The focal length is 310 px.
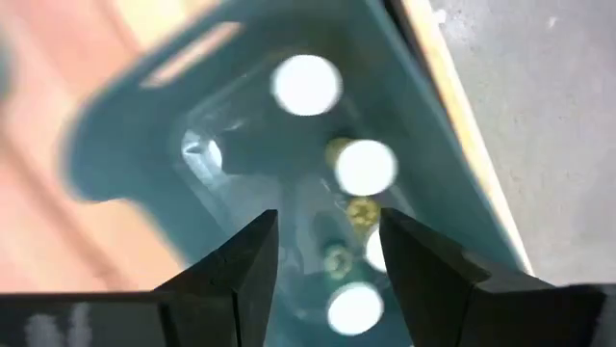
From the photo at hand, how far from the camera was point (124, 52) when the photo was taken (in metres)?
0.186

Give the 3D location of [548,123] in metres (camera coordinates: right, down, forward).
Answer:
(0.787, -0.153, 1.006)

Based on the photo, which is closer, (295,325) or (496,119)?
(295,325)

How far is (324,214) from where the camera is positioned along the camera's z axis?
8.29 inches

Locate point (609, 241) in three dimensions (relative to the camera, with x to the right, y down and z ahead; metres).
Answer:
(1.081, 0.250, 1.103)

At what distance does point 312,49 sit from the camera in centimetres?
18.8

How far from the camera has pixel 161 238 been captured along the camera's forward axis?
0.209 m

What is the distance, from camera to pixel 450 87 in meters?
0.192

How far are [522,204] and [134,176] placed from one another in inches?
48.22

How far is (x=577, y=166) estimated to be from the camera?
1043 millimetres

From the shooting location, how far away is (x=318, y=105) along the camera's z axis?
5.57 inches

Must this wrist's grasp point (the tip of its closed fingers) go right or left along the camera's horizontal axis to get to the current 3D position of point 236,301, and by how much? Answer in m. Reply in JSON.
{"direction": "left", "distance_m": 0.024}

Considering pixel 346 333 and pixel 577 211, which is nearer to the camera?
pixel 346 333

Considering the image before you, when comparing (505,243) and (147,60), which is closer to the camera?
(147,60)

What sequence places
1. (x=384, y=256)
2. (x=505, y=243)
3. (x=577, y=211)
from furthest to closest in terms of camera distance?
(x=577, y=211)
(x=505, y=243)
(x=384, y=256)

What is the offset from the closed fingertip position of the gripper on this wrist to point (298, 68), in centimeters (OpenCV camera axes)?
(-1.4, -6.4, 2.9)

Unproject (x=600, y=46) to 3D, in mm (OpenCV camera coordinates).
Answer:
(917, -387, 967)

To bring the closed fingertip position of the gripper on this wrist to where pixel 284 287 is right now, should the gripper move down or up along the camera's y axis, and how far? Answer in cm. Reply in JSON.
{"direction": "down", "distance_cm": 6.3}

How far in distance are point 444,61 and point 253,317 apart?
7.23 inches

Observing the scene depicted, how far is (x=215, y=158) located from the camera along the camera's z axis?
19.9cm

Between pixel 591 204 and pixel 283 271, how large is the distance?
52.05 inches

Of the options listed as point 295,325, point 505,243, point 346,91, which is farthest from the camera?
point 295,325

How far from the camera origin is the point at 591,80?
38.84 inches

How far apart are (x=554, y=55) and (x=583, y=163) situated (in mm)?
379

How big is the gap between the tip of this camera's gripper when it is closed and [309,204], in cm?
10.0

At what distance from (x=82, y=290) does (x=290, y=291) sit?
0.143 metres

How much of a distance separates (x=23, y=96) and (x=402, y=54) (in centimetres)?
21.9
